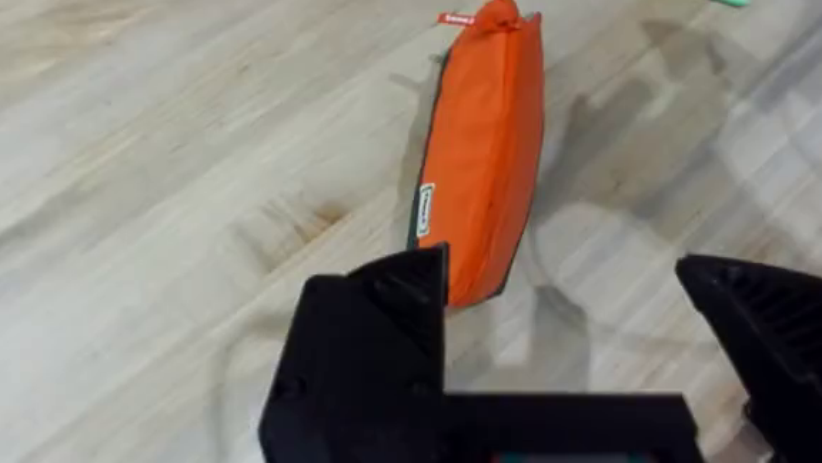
In real life, the orange bag is about 0.220m long.
The true width of the orange bag is 0.081m.
